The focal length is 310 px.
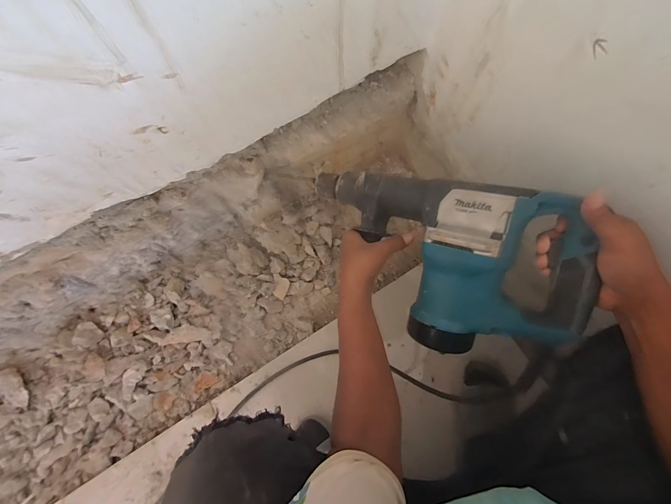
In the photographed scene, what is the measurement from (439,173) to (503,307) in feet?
1.32

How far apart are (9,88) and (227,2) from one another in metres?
0.20

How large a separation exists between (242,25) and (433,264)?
13.71 inches

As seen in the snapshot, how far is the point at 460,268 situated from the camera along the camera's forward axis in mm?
388

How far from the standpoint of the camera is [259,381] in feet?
2.13

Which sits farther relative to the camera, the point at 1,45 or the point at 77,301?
the point at 77,301

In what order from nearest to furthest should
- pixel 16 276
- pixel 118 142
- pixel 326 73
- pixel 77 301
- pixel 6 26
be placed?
pixel 6 26, pixel 118 142, pixel 326 73, pixel 16 276, pixel 77 301

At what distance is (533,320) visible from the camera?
37.5 cm

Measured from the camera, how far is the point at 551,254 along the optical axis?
36.1 centimetres

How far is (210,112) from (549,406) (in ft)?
1.84

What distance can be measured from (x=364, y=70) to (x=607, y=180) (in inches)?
14.14

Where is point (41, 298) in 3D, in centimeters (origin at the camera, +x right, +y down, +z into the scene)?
(-53.0, 8.4, 56.4)

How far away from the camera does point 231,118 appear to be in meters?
0.43

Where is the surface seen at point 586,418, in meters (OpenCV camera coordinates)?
(0.286, 0.190, 0.356)

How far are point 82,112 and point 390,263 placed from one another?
0.59 m

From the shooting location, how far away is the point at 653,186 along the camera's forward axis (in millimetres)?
330

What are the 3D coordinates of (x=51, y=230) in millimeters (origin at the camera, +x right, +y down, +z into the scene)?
(-385, -29, 423)

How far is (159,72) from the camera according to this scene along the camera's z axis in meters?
0.32

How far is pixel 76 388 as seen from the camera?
2.096ft

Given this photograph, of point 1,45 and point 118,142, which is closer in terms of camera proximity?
point 1,45

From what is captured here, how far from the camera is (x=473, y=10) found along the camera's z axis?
0.40 m

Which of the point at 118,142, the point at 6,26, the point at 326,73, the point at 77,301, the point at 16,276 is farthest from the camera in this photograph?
the point at 77,301

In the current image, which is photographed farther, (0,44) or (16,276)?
(16,276)
